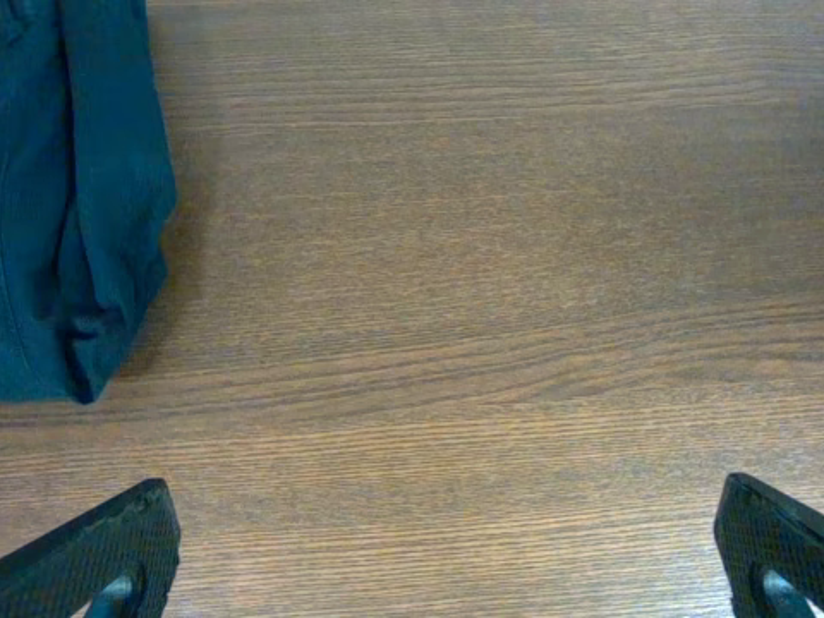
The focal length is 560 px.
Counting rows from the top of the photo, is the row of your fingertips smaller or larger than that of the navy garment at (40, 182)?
Larger.
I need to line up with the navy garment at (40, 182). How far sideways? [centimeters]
Left: 19.8 cm.
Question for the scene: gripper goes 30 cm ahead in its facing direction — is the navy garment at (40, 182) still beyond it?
Nope.
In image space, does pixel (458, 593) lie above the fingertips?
Nope.
